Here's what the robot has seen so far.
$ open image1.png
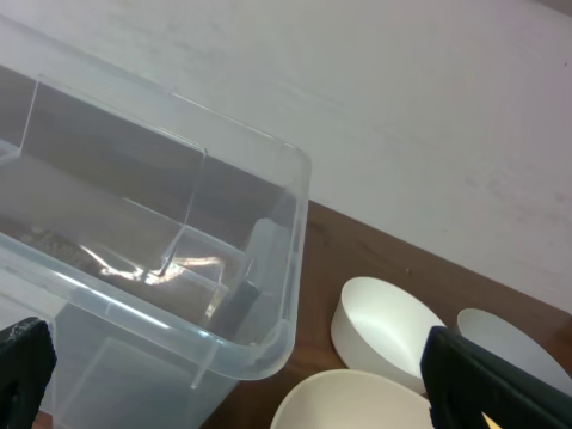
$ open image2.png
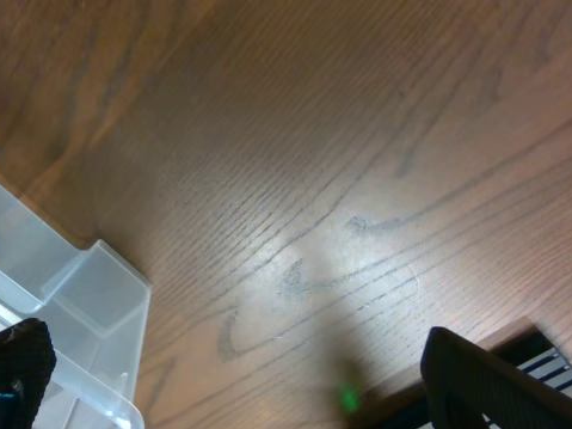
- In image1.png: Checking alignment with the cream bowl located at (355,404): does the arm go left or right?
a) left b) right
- b
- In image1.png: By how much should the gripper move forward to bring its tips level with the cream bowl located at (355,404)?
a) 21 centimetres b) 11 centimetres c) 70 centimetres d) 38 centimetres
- b
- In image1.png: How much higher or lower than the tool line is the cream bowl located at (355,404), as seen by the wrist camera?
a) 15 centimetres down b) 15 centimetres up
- a
